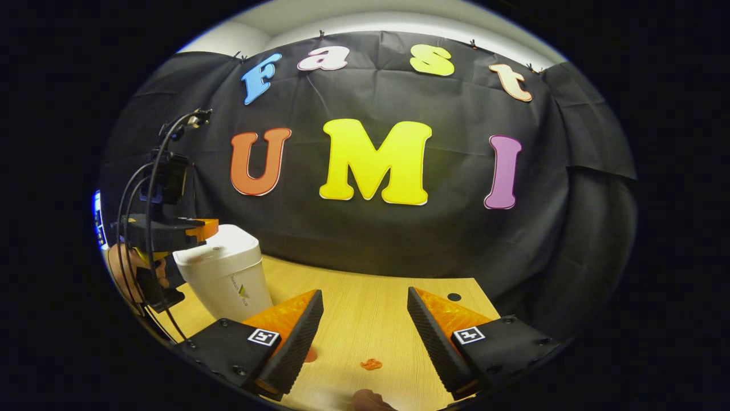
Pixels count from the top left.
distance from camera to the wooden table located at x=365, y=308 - 0.49 m.
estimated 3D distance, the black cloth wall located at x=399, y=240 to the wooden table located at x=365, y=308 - 0.28 m.
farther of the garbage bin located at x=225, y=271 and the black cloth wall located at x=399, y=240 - The black cloth wall.
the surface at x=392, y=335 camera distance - 0.38 m.
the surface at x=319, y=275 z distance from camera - 0.65 m.
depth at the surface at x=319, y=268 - 0.69 m.
